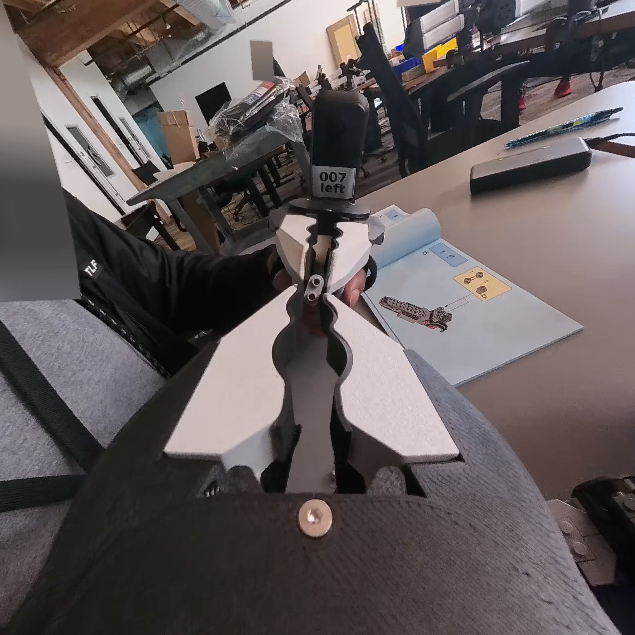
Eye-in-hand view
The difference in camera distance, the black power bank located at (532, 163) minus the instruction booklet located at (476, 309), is eleven centimetres.
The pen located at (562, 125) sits forty-five centimetres from the camera.
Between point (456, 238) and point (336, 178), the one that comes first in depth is point (336, 178).
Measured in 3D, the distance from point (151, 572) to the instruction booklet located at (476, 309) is twenty-nine centimetres.
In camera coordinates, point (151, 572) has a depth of four centimetres.
